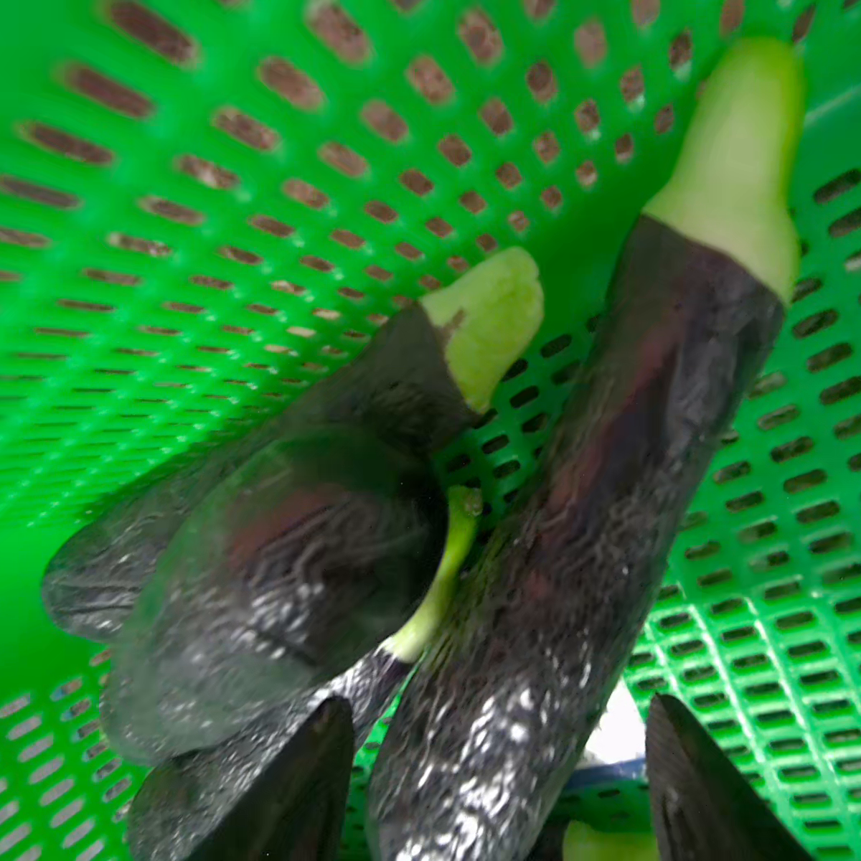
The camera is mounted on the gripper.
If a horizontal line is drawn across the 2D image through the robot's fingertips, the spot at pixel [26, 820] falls below it.
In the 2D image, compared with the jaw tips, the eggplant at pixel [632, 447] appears higher.
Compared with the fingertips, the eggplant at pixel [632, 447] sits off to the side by 2 cm to the right.
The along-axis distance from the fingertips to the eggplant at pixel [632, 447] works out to 1 cm.
